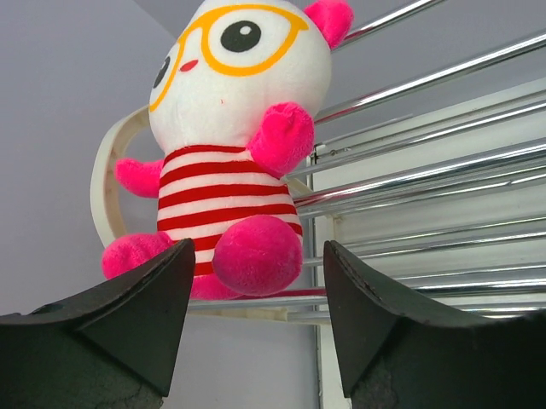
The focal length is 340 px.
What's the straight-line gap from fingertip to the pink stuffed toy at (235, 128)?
6 cm.
